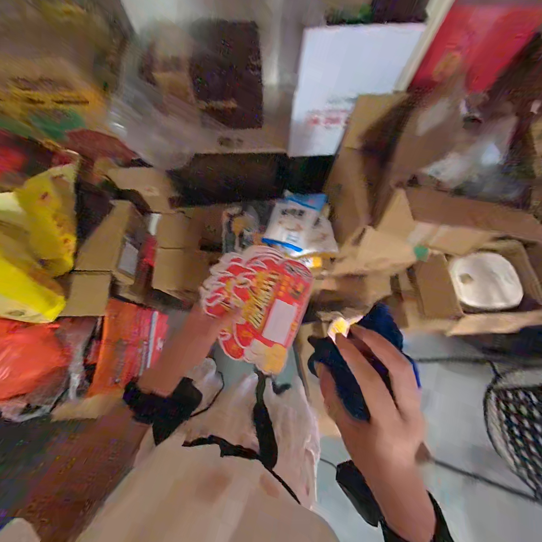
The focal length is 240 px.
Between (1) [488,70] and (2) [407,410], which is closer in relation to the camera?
(2) [407,410]

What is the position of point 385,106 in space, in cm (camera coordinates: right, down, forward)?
(29.8, -43.0, 63.4)

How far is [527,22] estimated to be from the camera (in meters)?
0.67

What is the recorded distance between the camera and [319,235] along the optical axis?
766 mm

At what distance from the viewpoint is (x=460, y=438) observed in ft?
3.48

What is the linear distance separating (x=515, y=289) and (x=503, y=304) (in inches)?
2.72

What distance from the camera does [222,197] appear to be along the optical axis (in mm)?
828

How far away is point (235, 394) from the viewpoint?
14.35 inches

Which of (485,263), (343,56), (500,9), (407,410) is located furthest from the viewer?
(485,263)

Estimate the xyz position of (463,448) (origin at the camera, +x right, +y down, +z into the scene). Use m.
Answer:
(0.838, 0.774, 1.058)

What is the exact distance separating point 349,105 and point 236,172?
377mm

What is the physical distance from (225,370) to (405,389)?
25.6 centimetres

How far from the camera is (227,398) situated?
14.11 inches

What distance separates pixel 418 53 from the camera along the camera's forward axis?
55.3 cm

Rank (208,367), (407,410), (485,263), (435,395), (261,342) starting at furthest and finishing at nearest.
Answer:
(435,395)
(485,263)
(261,342)
(208,367)
(407,410)

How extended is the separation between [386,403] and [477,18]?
3.685 feet

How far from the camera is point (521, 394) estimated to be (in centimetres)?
76.0

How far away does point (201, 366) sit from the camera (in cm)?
35.3

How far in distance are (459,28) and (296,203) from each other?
28.10 inches

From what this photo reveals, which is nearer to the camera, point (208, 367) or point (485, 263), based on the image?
point (208, 367)

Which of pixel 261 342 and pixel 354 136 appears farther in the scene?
pixel 354 136

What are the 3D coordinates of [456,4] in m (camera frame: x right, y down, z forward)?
(0.539, -0.775, 0.707)

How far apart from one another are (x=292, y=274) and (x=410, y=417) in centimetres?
27.5
